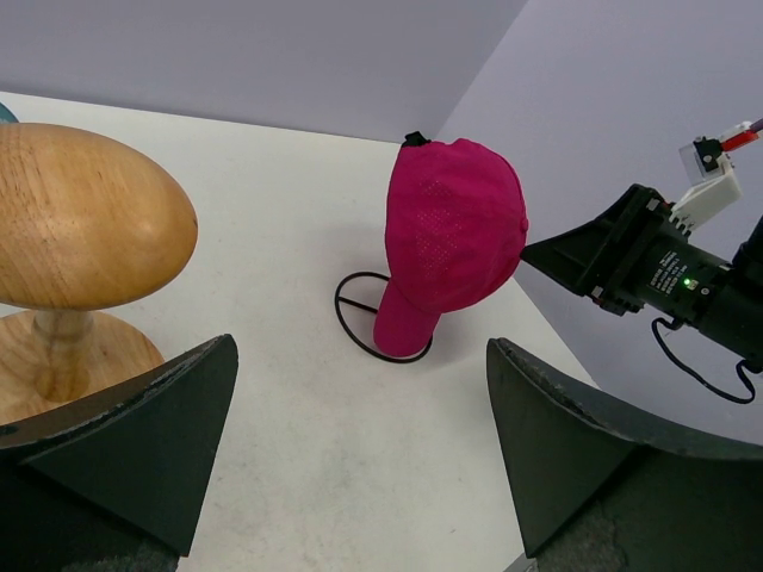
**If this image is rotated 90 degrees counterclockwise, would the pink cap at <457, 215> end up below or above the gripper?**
Above

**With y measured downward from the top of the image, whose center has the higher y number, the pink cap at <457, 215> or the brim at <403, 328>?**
The brim

